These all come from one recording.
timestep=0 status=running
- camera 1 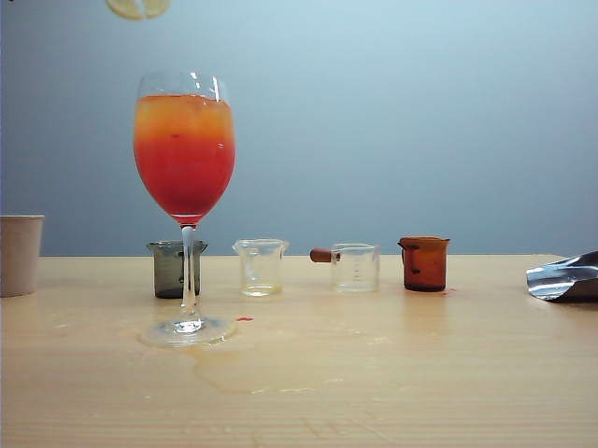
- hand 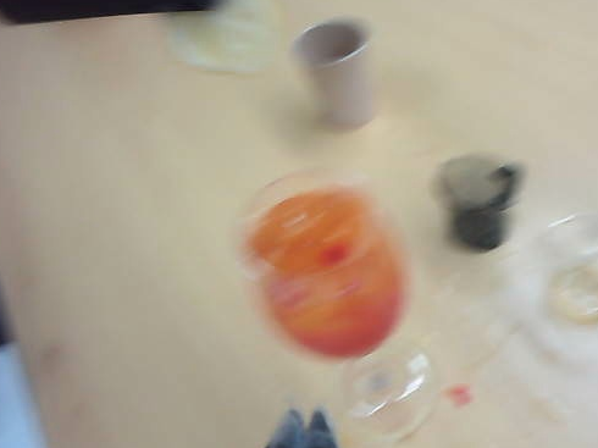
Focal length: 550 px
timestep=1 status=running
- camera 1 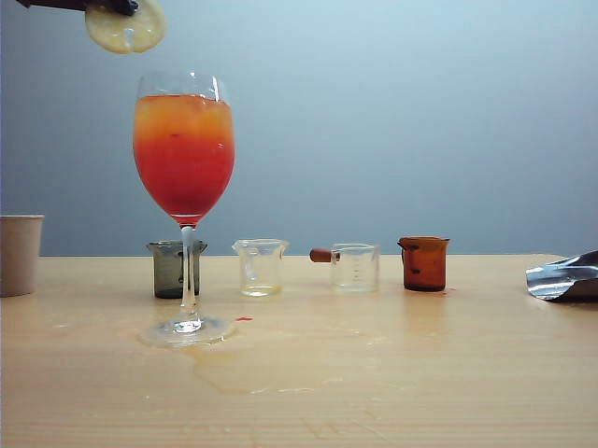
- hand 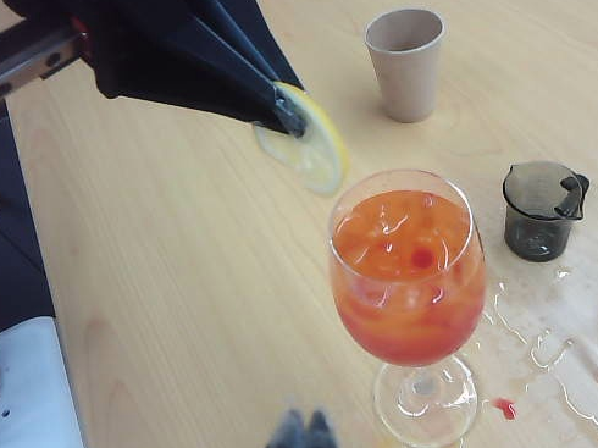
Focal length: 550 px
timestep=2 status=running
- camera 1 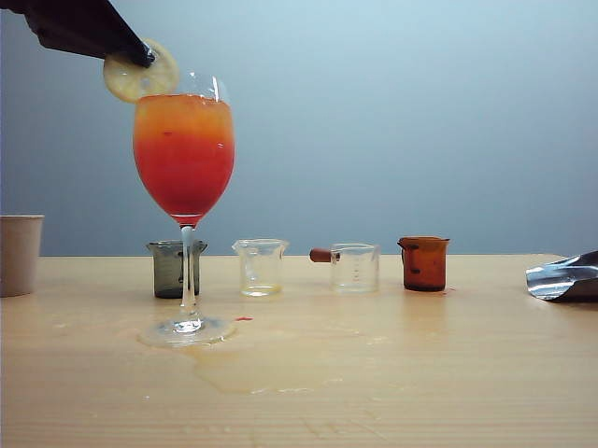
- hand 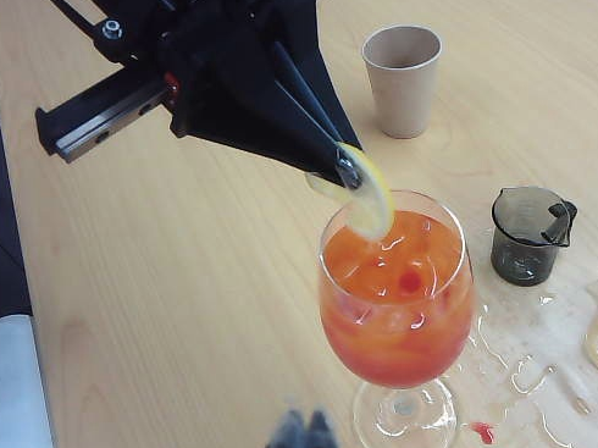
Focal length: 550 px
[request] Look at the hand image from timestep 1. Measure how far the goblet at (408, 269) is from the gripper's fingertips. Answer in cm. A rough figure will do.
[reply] About 16 cm.
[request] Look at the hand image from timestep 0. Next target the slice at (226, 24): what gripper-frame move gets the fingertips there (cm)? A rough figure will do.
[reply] Left by 5 cm, up by 3 cm, forward by 15 cm.
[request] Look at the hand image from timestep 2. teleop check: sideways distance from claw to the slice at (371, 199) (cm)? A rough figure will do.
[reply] Right by 1 cm.
